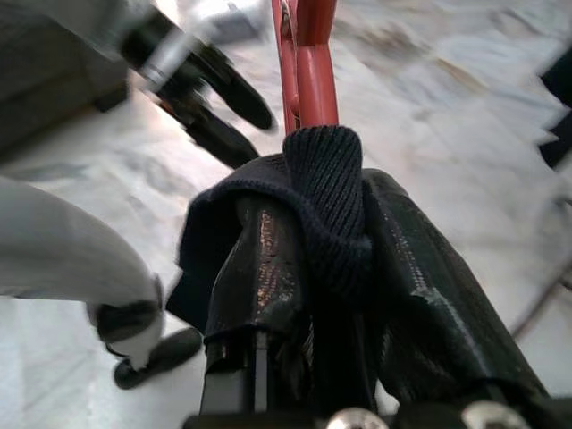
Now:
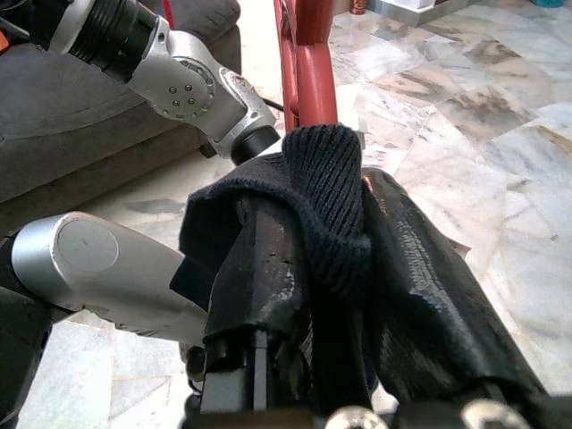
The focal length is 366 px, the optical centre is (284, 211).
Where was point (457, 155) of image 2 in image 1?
[366, 91]
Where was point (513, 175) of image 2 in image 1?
[417, 106]
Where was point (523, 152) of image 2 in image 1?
[425, 84]
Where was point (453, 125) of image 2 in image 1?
[361, 62]
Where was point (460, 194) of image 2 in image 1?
[372, 128]
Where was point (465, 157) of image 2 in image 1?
[374, 93]
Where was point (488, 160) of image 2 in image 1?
[394, 94]
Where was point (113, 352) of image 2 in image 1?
[20, 338]
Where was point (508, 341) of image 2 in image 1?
on the gripper
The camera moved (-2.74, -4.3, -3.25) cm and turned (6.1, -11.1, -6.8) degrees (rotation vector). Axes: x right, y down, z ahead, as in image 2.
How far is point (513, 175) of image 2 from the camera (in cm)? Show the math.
In image 1: (417, 106)
Lens distortion: small
Without the rotation = (417, 106) rotated by (-6.1, 11.1, 6.8) degrees = (511, 161)
Shift in y = 161 − 175 = -14 px
Pixels from centre = 161 − 211 = -50 px
Depth = (focal length × move down − pixels from centre × move ahead) ÷ shift = (366 × (-4.3) − (-50) × (-3.25)) ÷ (-14) = (-1573.8 − 162.5) ÷ (-14) = -1736.3 ÷ (-14) = 124.0 cm
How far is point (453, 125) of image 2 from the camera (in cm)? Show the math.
In image 1: (361, 62)
Lens distortion: small
Without the rotation = (361, 62) rotated by (-6.1, 11.1, 6.8) degrees = (451, 112)
Shift in y = 112 − 125 = -13 px
Pixels from centre = 112 − 211 = -99 px
Depth = (focal length × move down − pixels from centre × move ahead) ÷ shift = (366 × (-4.3) − (-99) × (-3.25)) ÷ (-13) = (-1573.8 − 321.75) ÷ (-13) = -1895.55 ÷ (-13) = 145.8 cm
